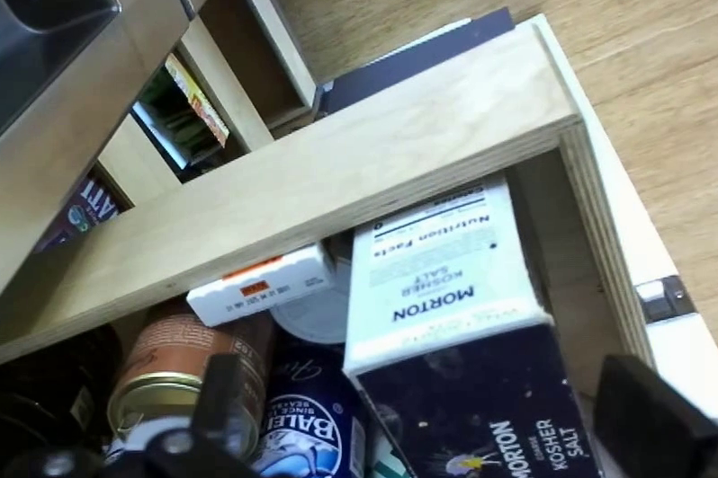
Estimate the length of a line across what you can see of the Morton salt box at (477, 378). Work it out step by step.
True span ≈ 6.9 cm
Opposite edges: (375, 413), (561, 351)
Span in the image = √((561 − 375)² + (413 − 351)²) = 196 px
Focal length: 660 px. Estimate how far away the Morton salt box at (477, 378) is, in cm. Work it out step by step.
Distance from the camera = focal length × true span / span in the image = 660 × 6.9 / 196 = 23.2 cm
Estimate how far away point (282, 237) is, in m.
0.305
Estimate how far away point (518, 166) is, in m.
0.281
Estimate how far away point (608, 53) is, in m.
1.458
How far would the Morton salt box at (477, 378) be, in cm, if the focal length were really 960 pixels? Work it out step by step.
Distance from the camera = focal length × true span / span in the image = 960 × 6.9 / 196 = 33.8 cm
